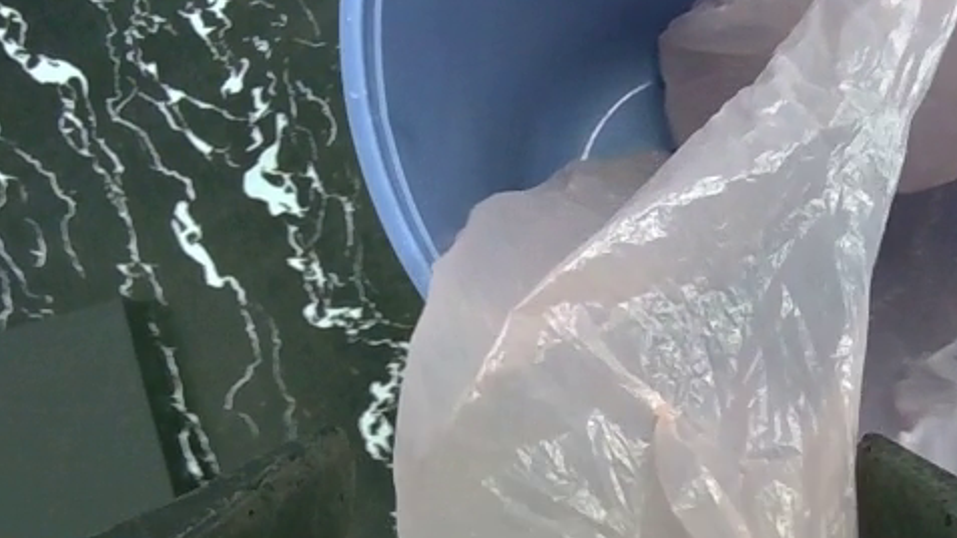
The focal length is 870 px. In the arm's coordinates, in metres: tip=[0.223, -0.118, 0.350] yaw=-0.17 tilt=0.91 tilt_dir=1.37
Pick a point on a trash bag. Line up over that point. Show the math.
Trash bag: pixel (641, 386)
Going straight down, the gripper lands at: (596, 438)
Offset right in the picture ≈ 0.008 m
Offset up in the picture ≈ 0.009 m
Picture right, in the arm's axes = (cos(yaw), sin(yaw)) = (cos(-0.17), sin(-0.17)) = (0.986, -0.169)
Picture up, in the arm's axes = (-sin(yaw), cos(yaw)) = (0.169, 0.986)
Move = offset right * picture right + offset up * picture up = 0.008 * (0.986, -0.169) + 0.009 * (0.169, 0.986) = (0.009, 0.008) m
New position = tip + move = (0.223, -0.118) + (0.009, 0.008) = (0.232, -0.110) m
Length of the move = sqrt(0.009^2 + 0.008^2) = 0.012 m
Lined up before moving (within 0.02 m)? 0.012 < 0.02, so yes
